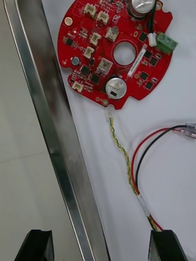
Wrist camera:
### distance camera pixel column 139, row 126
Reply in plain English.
It's roughly 18.9 cm from the lens.

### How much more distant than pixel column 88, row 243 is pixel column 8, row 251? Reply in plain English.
5.0 cm, approximately.

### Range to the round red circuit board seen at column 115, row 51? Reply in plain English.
Roughly 17.5 cm.

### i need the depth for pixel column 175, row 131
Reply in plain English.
About 18.6 cm from the camera.

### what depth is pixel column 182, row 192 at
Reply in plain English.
Estimated at 19.6 cm.

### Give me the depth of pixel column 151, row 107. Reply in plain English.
It's about 18.4 cm away.

